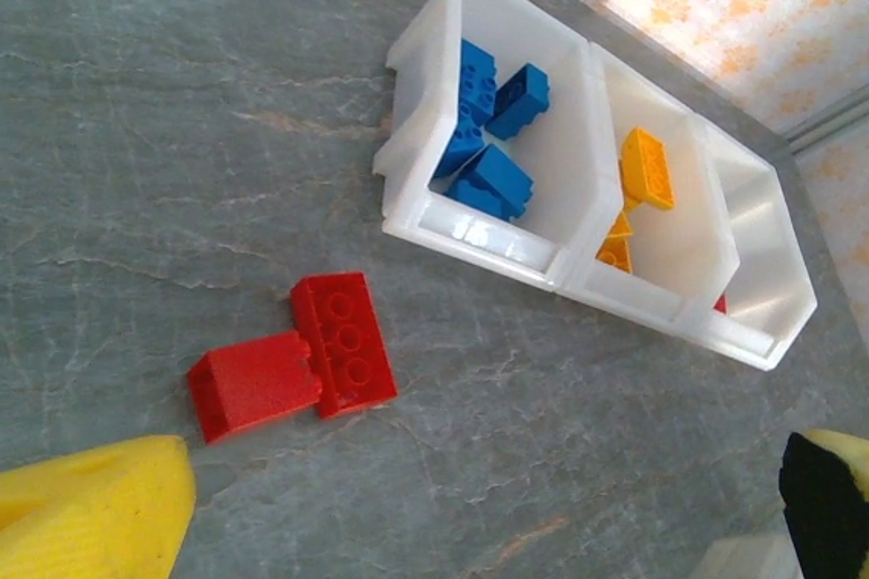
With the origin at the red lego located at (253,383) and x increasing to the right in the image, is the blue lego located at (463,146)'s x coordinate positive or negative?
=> Positive
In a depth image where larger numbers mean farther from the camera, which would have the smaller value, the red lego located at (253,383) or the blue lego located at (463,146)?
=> The red lego
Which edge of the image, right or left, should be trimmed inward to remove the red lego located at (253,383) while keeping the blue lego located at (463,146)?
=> Left
